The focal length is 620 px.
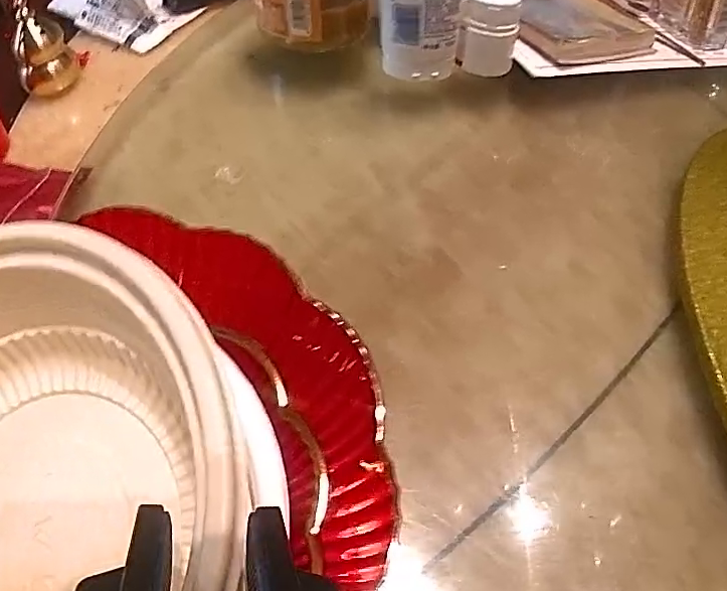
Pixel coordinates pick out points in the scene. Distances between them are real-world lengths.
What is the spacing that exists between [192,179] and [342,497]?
0.218 meters

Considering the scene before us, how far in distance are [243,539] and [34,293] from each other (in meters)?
0.088

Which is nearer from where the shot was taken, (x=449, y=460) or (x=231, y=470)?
(x=231, y=470)

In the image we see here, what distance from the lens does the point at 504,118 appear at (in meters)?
0.359

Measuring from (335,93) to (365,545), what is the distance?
285 mm

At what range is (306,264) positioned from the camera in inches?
11.43

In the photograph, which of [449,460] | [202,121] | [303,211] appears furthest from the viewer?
[202,121]

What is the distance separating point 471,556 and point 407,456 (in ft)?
0.154

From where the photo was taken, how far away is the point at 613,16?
1.244 ft

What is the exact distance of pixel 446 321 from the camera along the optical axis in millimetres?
277

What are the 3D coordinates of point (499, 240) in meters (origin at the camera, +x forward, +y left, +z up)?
(0.305, -0.068, 0.028)

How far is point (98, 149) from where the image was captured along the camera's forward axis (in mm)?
336

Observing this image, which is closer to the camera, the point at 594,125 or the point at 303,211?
the point at 303,211

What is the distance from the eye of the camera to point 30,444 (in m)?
0.149

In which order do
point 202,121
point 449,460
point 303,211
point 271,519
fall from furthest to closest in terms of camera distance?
point 202,121
point 303,211
point 449,460
point 271,519

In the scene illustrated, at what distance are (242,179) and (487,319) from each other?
14.4 centimetres

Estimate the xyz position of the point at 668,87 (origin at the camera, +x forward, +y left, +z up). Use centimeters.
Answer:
(39.6, -22.9, 15.3)

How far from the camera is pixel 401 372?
0.261 meters

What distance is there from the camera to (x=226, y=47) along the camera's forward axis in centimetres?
39.4

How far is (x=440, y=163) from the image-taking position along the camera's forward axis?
333 mm

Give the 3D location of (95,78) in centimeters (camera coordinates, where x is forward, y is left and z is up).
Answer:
(38.5, 17.7, 15.7)

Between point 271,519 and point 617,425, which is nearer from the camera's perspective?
point 271,519

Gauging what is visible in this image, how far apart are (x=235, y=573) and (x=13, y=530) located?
0.278 feet
